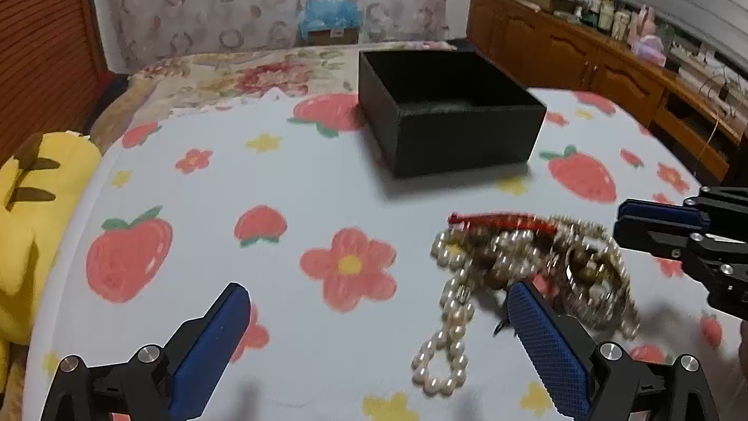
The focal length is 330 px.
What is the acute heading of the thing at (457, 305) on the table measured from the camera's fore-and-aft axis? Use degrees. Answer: 11
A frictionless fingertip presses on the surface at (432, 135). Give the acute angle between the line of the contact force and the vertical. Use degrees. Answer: 89
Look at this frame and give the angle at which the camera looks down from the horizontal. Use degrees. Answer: 46
